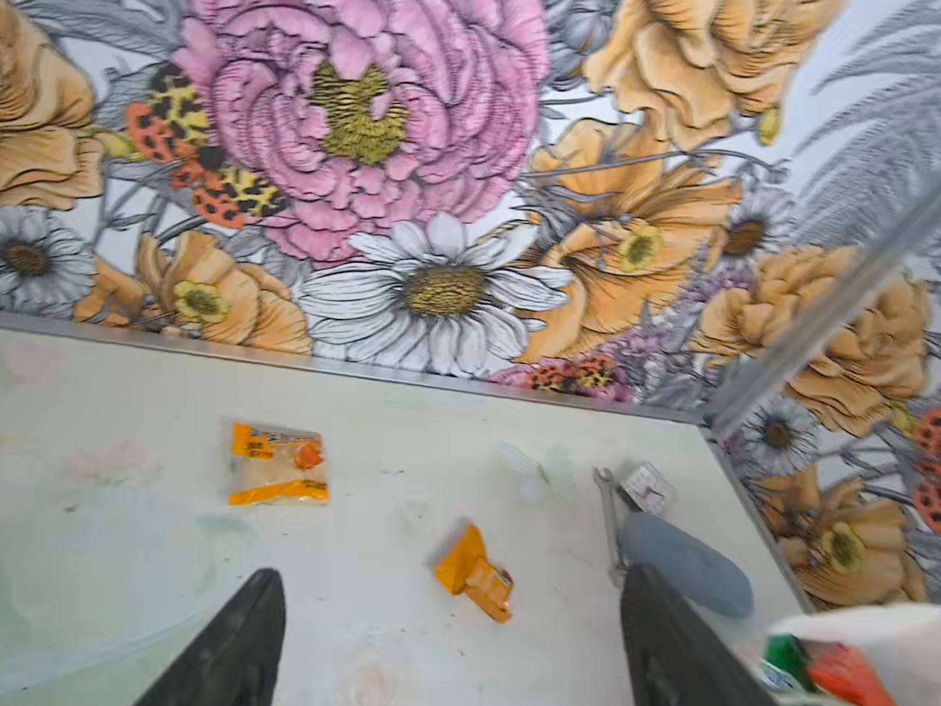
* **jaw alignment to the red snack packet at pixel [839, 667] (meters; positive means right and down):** [+0.248, +0.244]
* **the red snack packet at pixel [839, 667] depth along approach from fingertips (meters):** 0.125
